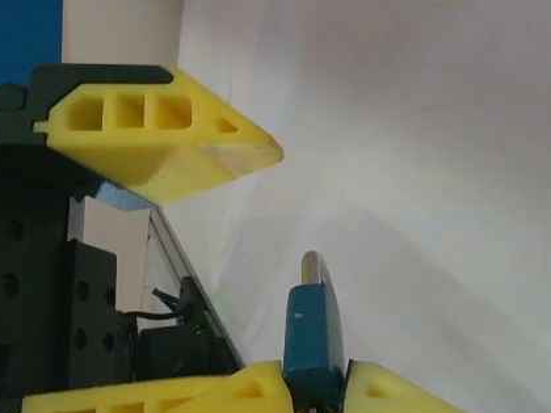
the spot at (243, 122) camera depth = 5.9 inches
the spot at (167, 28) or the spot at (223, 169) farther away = the spot at (167, 28)
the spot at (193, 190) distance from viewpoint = 7.2 inches
